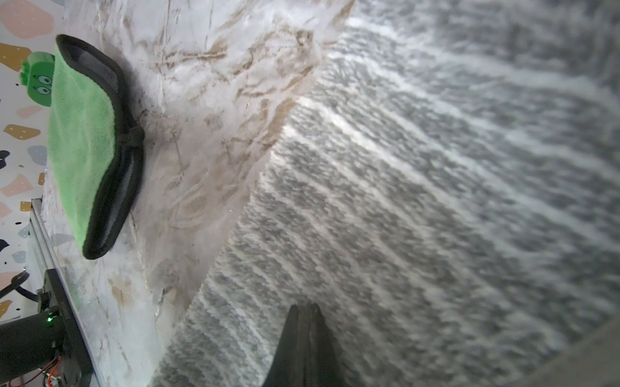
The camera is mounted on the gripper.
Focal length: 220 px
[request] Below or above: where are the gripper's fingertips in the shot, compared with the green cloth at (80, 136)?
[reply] below
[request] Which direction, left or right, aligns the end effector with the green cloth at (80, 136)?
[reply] left
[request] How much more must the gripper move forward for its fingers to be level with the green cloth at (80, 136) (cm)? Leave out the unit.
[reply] 15.9
